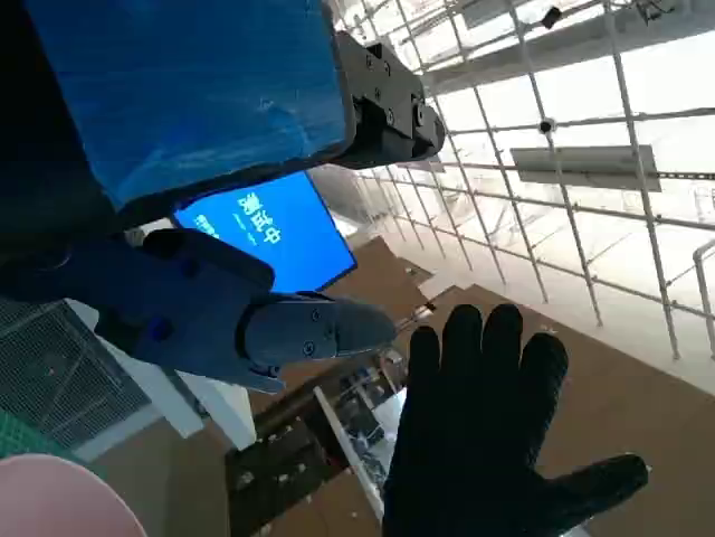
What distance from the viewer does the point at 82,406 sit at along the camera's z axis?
1.192 meters

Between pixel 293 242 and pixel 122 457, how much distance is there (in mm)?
1302

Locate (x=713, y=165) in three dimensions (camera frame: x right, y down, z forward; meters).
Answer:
(1.956, -0.582, 2.375)

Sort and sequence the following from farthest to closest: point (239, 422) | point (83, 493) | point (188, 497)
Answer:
1. point (188, 497)
2. point (239, 422)
3. point (83, 493)

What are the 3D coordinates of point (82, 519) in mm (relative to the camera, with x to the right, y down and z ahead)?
(-182, 165, 288)

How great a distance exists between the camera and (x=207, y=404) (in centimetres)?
103.9

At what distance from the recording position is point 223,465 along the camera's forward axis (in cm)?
272.1

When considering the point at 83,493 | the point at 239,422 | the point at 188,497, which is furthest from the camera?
the point at 188,497

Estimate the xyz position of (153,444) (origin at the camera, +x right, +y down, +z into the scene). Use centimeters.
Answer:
(-98.0, 83.8, 210.4)

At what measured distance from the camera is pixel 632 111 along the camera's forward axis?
260.7 cm

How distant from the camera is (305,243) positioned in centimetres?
125.9

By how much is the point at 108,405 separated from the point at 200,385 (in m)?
0.388

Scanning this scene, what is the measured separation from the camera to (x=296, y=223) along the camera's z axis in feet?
4.074

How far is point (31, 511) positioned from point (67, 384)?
1.071 meters

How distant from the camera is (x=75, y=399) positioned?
1.184m

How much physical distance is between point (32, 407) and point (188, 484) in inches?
48.40

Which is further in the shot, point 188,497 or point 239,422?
point 188,497

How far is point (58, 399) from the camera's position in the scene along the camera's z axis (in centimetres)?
117.1

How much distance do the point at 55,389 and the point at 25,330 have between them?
177mm

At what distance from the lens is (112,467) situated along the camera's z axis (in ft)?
5.605

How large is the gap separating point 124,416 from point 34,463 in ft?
3.566
